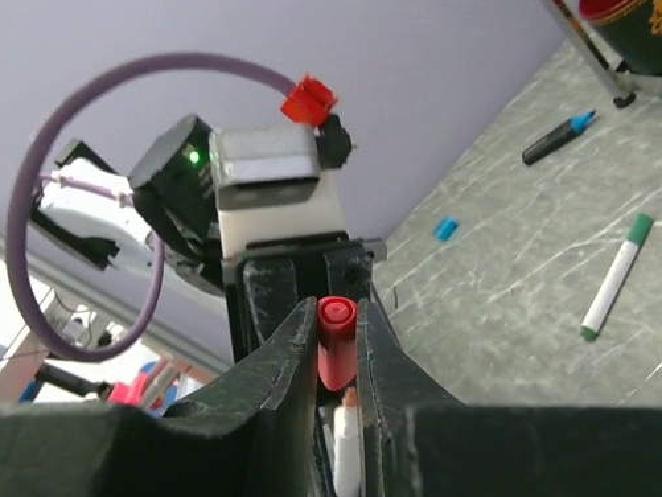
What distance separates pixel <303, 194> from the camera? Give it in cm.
about 23.1 cm
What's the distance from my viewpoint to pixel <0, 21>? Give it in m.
about 0.694 m
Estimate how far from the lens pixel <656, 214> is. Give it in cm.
about 43.9 cm
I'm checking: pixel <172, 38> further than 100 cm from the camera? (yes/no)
no
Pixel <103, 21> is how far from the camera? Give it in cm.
about 70.8 cm
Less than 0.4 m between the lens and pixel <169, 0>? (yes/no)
no
